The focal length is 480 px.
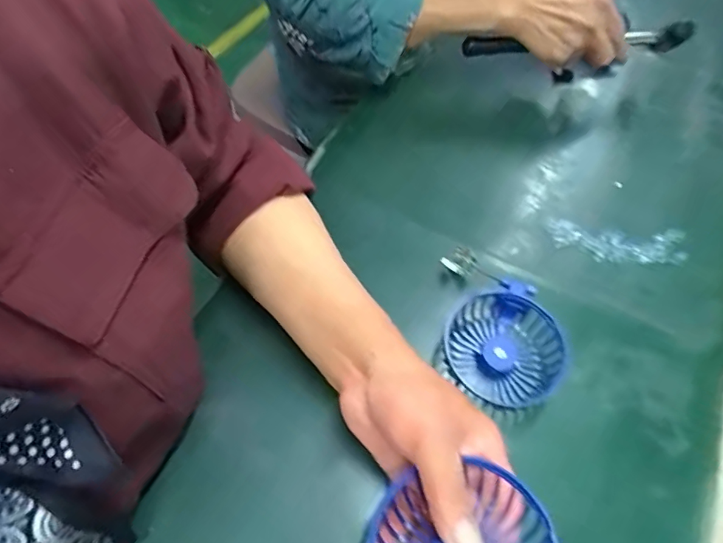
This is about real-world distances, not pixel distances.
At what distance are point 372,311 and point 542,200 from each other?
0.794 ft

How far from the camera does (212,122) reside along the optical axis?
0.309 meters

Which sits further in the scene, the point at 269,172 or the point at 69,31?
the point at 269,172

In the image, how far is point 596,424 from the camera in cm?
35.0

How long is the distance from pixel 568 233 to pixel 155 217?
0.345 m

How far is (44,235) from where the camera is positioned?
0.721 feet

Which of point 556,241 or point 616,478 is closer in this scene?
point 616,478

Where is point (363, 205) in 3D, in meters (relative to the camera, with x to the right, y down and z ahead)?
(0.003, -0.061, 0.442)

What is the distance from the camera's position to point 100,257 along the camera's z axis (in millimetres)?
239

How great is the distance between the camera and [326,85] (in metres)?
0.651

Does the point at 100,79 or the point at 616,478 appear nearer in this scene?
the point at 100,79

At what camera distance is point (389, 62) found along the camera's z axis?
490 mm

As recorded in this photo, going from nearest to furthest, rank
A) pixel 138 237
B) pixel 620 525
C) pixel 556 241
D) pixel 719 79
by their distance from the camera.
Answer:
1. pixel 138 237
2. pixel 620 525
3. pixel 556 241
4. pixel 719 79

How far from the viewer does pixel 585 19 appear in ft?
1.447

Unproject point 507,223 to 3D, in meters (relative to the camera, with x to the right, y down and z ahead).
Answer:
(0.142, -0.047, 0.457)

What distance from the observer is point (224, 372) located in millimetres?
372

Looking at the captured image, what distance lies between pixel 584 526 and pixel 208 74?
384mm

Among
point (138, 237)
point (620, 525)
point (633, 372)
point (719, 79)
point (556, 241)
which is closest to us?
point (138, 237)

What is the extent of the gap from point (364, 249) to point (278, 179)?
10.7 cm

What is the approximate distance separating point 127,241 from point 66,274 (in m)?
0.034

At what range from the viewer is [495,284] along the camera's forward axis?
0.385m

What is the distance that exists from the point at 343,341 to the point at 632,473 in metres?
0.229

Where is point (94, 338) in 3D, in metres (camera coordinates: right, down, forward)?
(-0.126, 0.032, 0.234)
